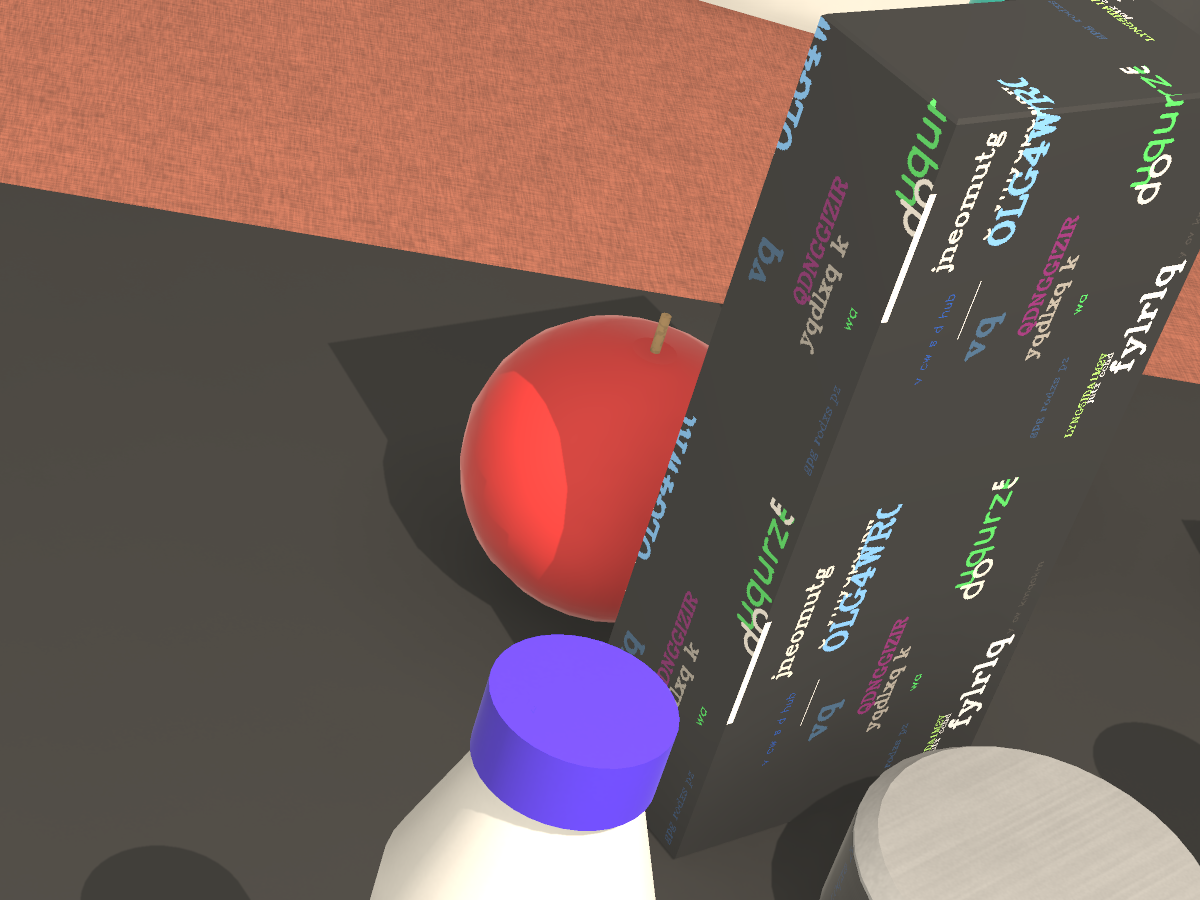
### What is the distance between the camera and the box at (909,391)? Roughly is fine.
50 centimeters.

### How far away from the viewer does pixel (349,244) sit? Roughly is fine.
73 centimeters.

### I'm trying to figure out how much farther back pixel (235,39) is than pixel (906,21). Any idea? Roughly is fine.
222 centimeters.

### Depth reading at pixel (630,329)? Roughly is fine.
60 centimeters.

